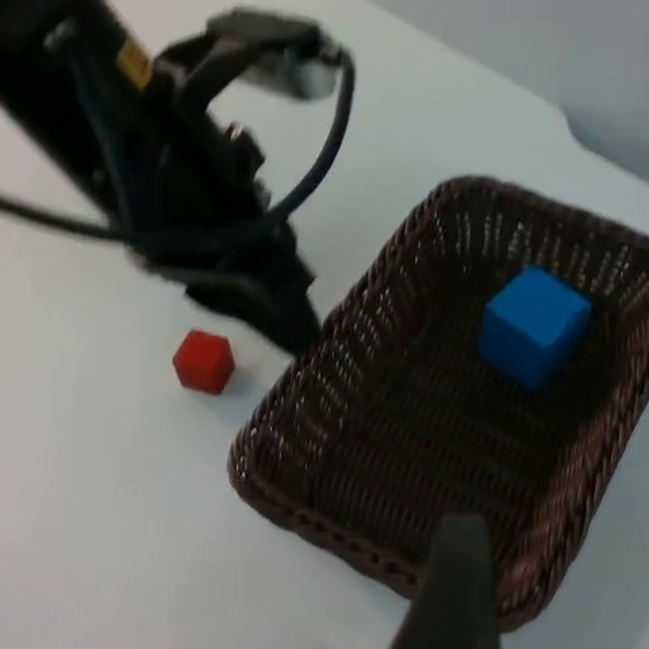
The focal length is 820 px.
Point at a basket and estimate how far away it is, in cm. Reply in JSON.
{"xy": [279, 433], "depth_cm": 48.1}
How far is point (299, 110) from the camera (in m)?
0.736
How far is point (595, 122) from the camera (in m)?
0.721
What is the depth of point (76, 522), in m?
0.507
